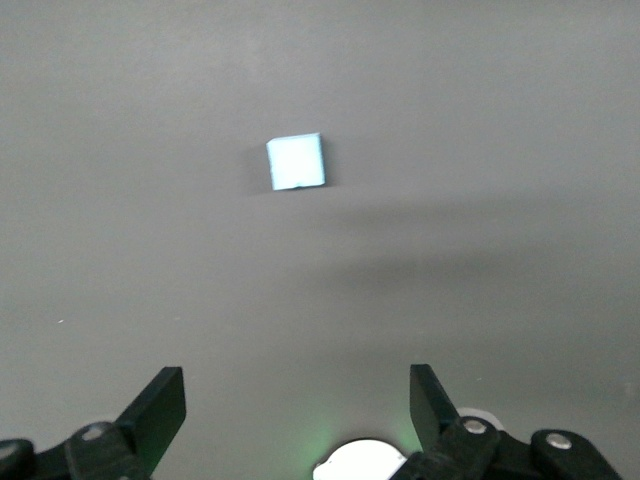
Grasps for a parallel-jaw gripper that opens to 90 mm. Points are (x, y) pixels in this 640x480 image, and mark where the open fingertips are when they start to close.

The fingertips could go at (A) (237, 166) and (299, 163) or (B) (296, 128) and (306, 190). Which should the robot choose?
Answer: B

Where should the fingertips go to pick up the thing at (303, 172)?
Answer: [[266, 164], [329, 157]]

